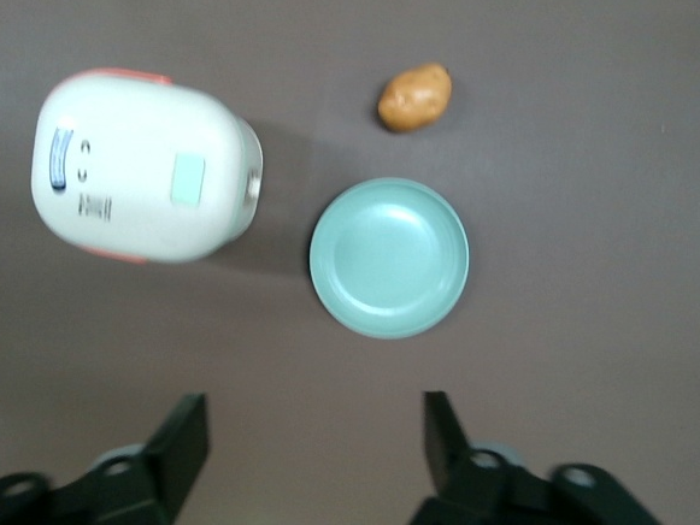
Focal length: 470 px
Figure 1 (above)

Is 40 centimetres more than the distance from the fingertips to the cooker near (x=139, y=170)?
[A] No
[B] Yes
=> B
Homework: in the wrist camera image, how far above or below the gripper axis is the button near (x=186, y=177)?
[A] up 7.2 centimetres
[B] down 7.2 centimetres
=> A
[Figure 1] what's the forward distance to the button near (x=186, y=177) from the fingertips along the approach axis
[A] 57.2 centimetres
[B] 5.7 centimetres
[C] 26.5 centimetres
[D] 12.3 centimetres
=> C
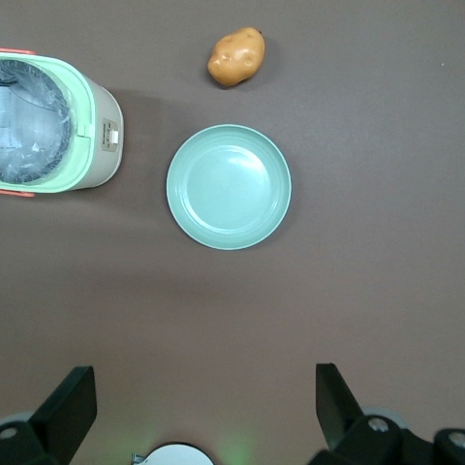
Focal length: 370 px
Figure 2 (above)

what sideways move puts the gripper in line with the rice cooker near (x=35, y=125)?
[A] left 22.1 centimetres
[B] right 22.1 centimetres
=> A
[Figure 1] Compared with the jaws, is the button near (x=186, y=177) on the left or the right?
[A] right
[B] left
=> B
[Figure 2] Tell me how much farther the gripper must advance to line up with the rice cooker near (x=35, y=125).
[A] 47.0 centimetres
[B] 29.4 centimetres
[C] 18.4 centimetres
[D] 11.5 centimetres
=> B
